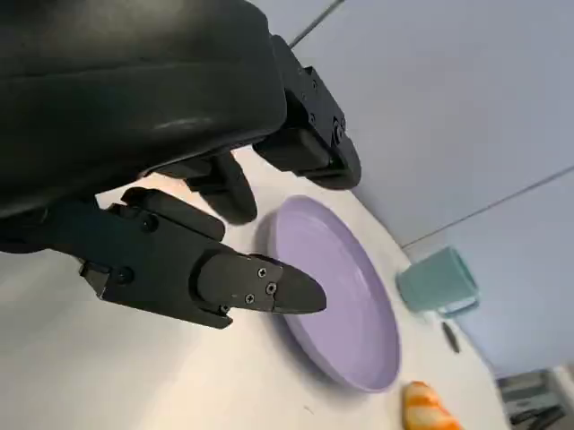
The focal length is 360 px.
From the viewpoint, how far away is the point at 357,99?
53.4 centimetres

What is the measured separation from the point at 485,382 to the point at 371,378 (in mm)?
471

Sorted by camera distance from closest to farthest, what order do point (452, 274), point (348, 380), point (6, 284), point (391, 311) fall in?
point (6, 284), point (348, 380), point (391, 311), point (452, 274)

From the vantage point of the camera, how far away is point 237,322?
0.243 metres

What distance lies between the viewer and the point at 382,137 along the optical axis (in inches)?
21.70

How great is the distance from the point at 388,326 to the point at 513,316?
0.399 metres

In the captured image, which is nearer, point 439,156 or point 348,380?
point 348,380

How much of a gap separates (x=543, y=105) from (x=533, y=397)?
122.1 cm

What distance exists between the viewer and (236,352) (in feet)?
0.750

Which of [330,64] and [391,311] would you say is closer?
[391,311]

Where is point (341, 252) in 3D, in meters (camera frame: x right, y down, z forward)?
(0.058, 0.042, 0.416)

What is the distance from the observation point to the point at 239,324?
24.3cm

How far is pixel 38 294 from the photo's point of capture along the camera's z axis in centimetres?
15.5

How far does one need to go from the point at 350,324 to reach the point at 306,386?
10.4cm

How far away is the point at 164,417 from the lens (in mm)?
171

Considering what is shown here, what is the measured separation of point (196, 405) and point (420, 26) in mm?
502

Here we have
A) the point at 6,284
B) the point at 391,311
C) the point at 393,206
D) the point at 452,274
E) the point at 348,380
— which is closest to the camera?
the point at 6,284

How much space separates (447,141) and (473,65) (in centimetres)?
10.7

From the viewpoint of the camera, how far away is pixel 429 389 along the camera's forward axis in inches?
14.48

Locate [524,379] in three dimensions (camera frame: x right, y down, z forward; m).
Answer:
(0.862, 0.609, 1.295)

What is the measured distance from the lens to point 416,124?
20.76 inches

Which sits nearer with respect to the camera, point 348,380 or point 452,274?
point 348,380

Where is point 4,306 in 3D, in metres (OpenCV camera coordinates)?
(-0.117, 0.037, 0.143)
